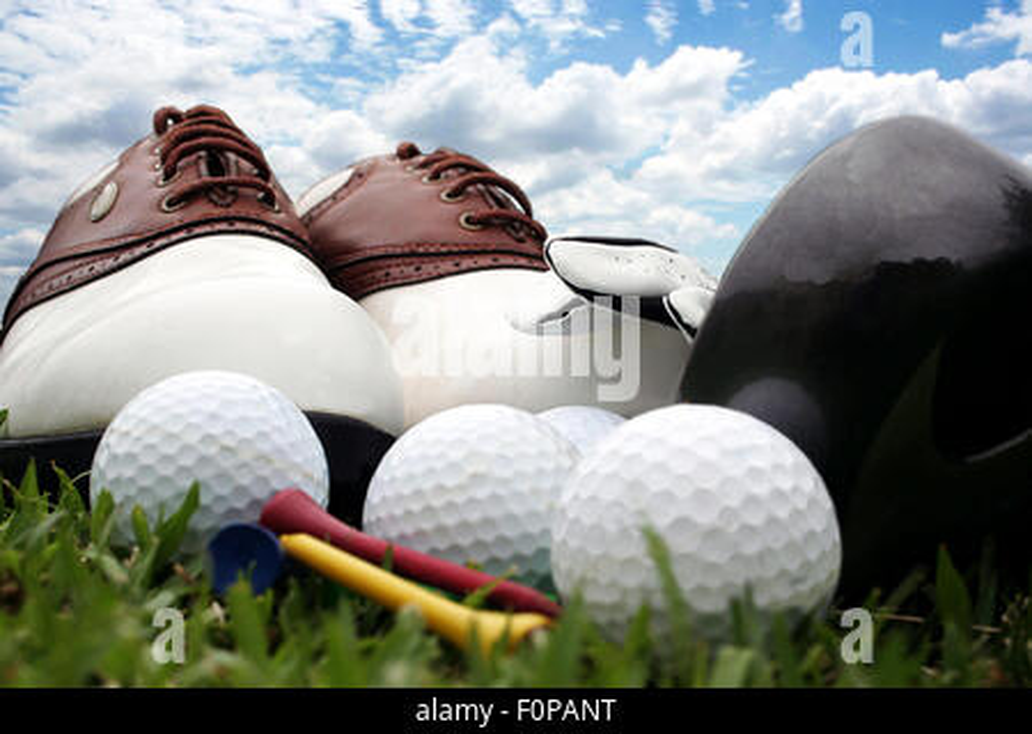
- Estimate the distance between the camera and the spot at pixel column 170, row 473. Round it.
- 26 centimetres
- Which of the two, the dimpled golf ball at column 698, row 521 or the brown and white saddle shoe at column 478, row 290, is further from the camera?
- the brown and white saddle shoe
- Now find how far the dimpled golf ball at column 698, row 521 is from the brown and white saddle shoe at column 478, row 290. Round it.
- 15 centimetres
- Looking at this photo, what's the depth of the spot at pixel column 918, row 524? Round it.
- 25 centimetres
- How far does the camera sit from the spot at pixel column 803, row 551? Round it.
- 22 centimetres
